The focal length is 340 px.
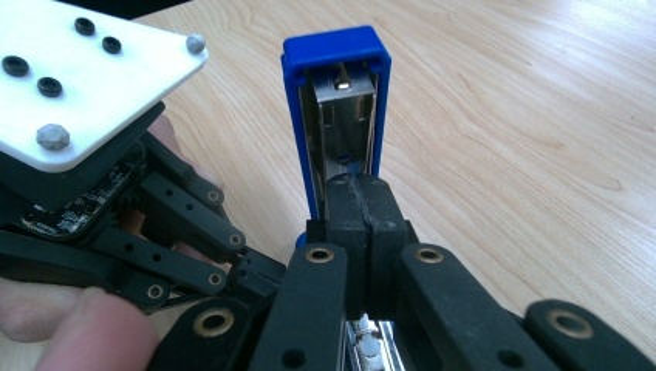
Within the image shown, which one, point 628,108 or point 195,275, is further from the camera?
point 628,108

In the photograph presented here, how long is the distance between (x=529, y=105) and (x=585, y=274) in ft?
0.437

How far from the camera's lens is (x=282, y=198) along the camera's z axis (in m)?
0.217

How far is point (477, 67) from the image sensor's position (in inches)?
11.16

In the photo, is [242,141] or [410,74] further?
[410,74]

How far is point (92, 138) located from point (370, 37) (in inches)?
2.86

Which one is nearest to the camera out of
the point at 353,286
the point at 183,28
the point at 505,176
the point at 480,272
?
the point at 353,286

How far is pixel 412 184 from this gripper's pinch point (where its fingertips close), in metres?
0.115

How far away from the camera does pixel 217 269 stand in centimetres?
13.5

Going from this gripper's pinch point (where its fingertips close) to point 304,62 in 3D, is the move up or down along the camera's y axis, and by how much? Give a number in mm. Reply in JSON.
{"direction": "up", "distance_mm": 39}

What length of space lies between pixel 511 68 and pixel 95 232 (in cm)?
30.9

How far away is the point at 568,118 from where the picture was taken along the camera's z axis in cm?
24.2

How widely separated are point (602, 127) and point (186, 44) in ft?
0.888

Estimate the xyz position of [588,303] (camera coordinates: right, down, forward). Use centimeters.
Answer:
(13.1, 5.9, 16.6)

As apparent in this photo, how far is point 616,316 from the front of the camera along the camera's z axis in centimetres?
16.2

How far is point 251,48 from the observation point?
32.4 cm

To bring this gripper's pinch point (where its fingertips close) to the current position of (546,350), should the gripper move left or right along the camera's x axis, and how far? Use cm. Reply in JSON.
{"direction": "right", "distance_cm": 2.7}

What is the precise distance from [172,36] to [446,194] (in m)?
0.171

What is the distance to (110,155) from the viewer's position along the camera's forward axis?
0.097 meters

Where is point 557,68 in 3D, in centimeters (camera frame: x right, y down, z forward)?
(19.1, -9.7, 27.5)

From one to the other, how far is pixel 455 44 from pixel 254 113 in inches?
7.64

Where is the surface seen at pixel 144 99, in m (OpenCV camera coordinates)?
(-0.050, -0.024, 0.091)

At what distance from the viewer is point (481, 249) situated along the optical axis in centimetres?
18.7

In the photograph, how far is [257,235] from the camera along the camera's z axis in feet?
0.663

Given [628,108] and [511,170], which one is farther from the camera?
[628,108]

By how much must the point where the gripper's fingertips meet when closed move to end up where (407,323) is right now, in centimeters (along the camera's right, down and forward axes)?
(0.8, 2.1, -4.0)

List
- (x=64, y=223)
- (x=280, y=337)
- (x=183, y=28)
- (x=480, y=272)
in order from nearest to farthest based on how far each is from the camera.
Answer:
1. (x=280, y=337)
2. (x=64, y=223)
3. (x=480, y=272)
4. (x=183, y=28)
